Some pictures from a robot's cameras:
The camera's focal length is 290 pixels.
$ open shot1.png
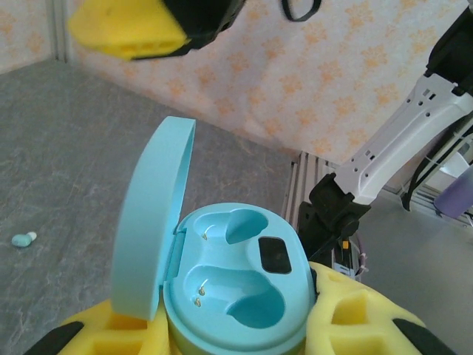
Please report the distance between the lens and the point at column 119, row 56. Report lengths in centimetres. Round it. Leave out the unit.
18
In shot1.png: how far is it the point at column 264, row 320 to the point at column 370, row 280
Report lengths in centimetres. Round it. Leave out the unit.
55
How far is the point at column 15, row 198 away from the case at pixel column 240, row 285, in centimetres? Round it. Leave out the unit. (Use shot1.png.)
49
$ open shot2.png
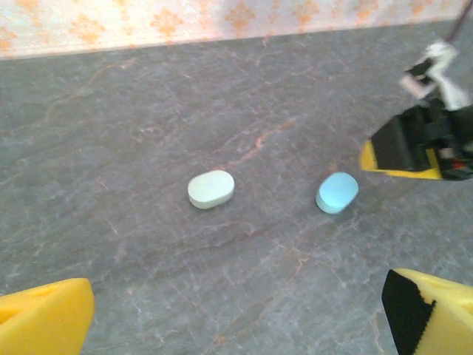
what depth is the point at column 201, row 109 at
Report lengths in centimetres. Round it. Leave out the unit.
47
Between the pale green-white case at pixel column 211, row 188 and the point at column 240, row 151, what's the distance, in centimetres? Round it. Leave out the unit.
9
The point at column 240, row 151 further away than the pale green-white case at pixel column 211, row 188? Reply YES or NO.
YES
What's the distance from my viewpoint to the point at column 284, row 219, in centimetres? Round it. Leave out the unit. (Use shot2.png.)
37
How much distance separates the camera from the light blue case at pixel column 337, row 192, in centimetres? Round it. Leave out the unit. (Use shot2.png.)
37
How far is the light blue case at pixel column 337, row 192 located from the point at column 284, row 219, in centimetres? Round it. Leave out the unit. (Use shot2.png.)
8
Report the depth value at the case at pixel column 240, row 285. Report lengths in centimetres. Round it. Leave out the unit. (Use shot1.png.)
8
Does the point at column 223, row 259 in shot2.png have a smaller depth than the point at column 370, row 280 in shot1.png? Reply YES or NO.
YES
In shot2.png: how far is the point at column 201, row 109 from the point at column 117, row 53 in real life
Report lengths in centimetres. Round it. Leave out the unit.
22
